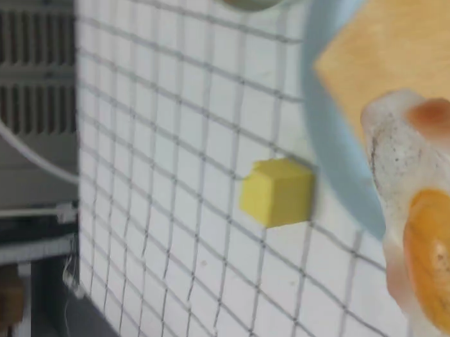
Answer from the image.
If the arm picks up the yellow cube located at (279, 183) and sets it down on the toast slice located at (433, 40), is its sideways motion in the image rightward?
yes
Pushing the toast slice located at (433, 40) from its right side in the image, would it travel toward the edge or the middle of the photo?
the middle
